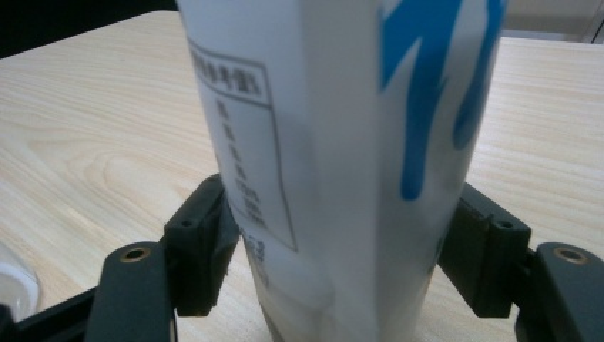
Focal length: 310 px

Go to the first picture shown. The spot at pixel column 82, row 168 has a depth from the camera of 22 centimeters.
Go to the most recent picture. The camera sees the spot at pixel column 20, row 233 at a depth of 18 centimeters.
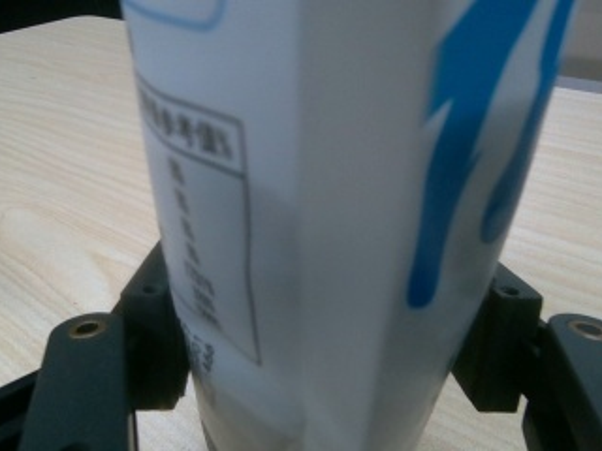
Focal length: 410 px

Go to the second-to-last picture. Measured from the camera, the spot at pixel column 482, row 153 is 19 centimeters away.
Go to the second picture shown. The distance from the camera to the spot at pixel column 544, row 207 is 24 centimeters.
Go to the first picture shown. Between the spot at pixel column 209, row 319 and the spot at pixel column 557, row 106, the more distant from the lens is the spot at pixel column 557, row 106.
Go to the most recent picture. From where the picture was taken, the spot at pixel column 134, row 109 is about 32 centimeters away.
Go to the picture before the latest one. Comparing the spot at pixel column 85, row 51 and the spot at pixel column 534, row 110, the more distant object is the spot at pixel column 85, row 51.
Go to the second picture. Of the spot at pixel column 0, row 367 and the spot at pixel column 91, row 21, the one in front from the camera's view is the spot at pixel column 0, row 367.
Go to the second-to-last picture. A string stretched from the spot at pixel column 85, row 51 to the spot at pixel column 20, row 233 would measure 35 centimeters.
